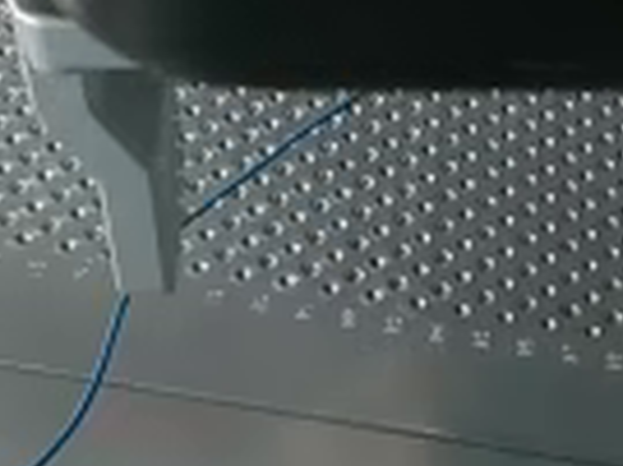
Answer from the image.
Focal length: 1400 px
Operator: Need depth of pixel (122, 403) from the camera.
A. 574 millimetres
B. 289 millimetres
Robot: A.
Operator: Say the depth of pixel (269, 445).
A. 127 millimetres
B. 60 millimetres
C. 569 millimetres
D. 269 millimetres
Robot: C.
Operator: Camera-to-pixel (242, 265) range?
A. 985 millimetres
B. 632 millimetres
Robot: B.
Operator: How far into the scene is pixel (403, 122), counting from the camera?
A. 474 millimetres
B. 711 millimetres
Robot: B.
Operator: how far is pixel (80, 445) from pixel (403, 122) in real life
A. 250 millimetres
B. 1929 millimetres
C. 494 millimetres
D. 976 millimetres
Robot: A.
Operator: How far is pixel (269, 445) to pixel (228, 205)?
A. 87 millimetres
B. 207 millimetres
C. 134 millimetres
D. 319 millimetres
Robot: C.
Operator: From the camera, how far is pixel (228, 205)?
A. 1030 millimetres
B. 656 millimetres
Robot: B.
